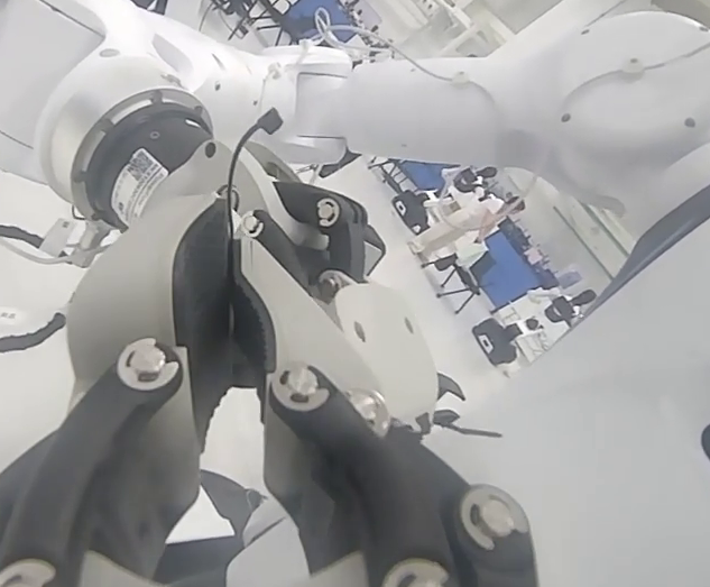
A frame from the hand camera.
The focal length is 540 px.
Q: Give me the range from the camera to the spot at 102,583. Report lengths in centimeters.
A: About 6.2 centimetres.
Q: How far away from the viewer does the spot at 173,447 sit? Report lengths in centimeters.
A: About 8.8 centimetres.
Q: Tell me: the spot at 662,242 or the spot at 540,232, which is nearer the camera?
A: The spot at 662,242.
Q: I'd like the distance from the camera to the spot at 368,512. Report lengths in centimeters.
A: About 7.5 centimetres.
